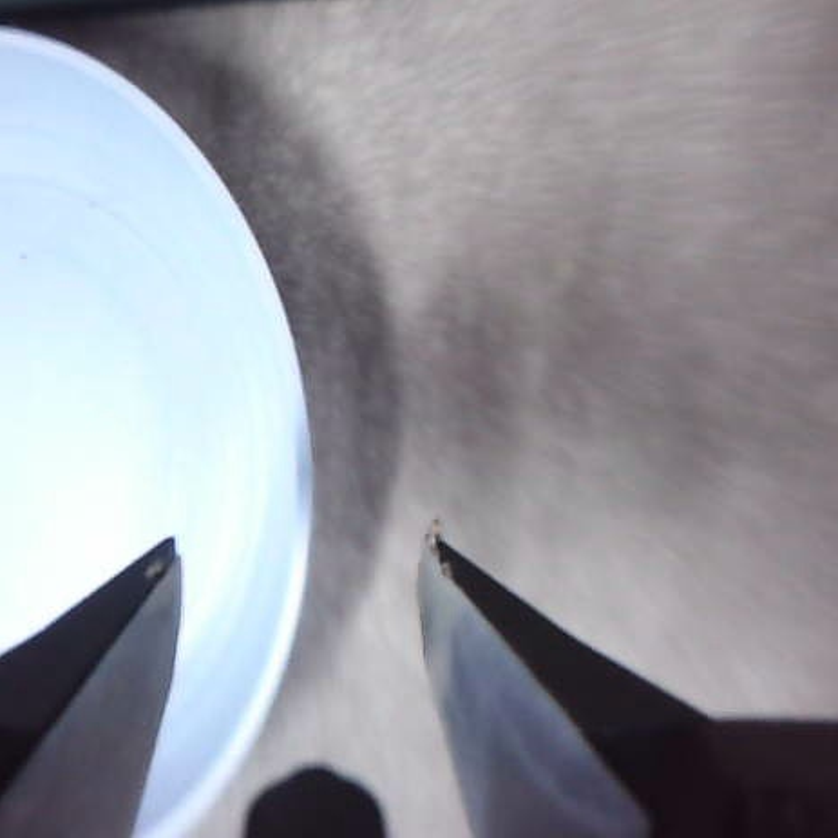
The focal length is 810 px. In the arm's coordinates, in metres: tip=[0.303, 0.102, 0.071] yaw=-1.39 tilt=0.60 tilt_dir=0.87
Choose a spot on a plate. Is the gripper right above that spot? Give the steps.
Plate: pixel (4, 357)
Where the gripper would land: (409, 559)
Gap right in the image ≈ -0.109 m
Gap up in the image ≈ 0.047 m
Image right, in the arm's axes = (cos(yaw), sin(yaw)) = (cos(-1.39), sin(-1.39)) = (0.180, -0.984)
Image up, in the arm's axes = (-sin(yaw), cos(yaw)) = (0.984, 0.180)
Move = gap right × image right + gap up × image up = -0.109 × (0.180, -0.984) + 0.047 × (0.984, 0.180) = (0.027, 0.116) m
Goal = tip + move = (0.303, 0.102) + (0.027, 0.116) = (0.330, 0.218) m
Distance to move = √(0.027² + 0.116²) = 0.119 m
Lined up (within 0.02 m)? 0.119 ≥ 0.02, so no
